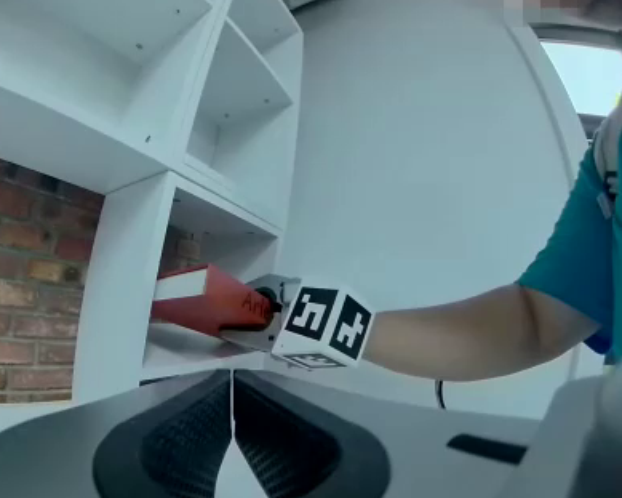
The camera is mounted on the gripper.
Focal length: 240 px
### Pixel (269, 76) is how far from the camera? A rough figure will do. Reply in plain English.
The camera is separated from pixel (269, 76) by 467 mm.

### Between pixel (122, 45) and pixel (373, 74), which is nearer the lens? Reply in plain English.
Checking pixel (373, 74) against pixel (122, 45), the one with less depth is pixel (122, 45).

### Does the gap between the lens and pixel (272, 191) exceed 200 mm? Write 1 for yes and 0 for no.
1

